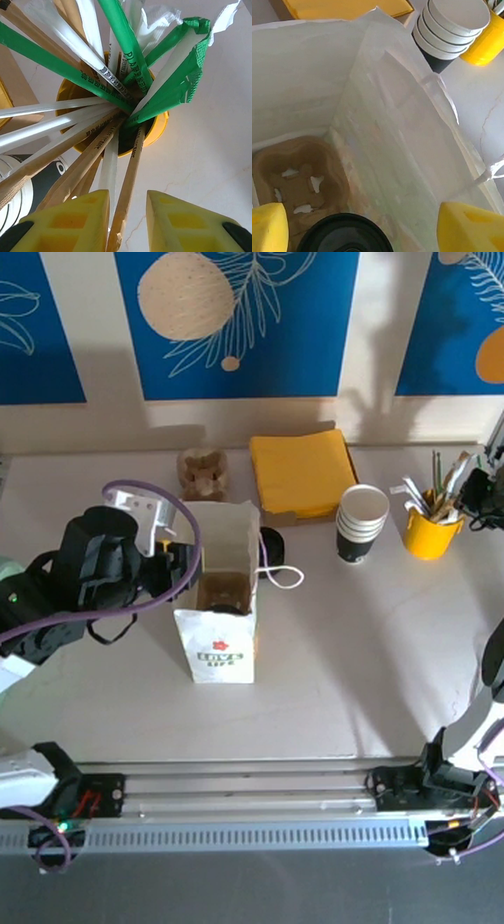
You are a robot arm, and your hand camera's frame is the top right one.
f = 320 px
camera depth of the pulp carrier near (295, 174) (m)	0.41
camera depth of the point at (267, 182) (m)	0.38
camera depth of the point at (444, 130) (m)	0.21
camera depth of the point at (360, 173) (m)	0.37
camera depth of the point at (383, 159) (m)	0.30
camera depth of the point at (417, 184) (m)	0.25
